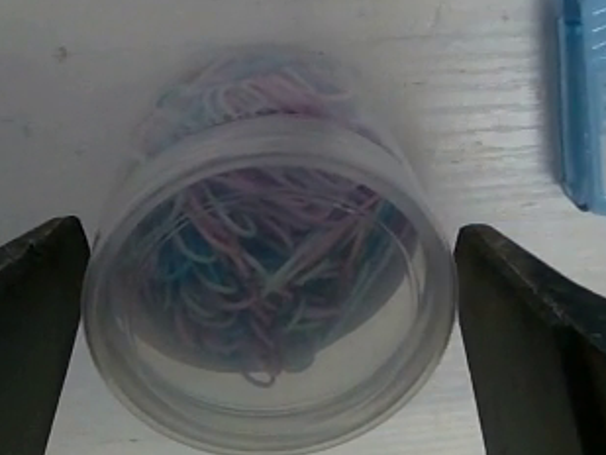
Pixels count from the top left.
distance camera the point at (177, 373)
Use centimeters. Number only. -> 14.4
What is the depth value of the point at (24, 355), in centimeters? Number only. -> 12.1
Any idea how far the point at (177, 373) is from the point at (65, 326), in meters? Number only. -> 0.022
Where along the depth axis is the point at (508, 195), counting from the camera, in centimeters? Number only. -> 17.0
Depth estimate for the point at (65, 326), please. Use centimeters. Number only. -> 14.1
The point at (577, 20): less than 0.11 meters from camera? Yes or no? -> no
